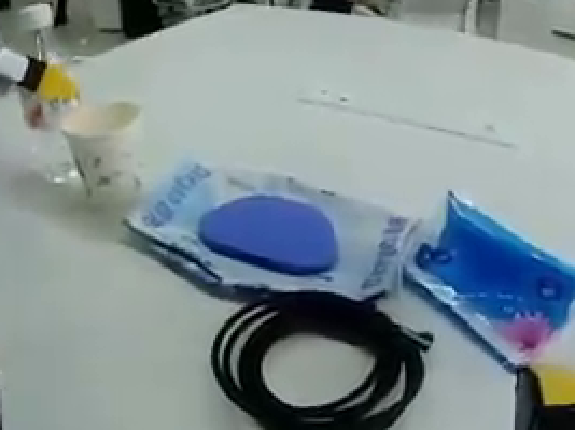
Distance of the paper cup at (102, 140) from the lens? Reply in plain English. Maybe 13.9 in.
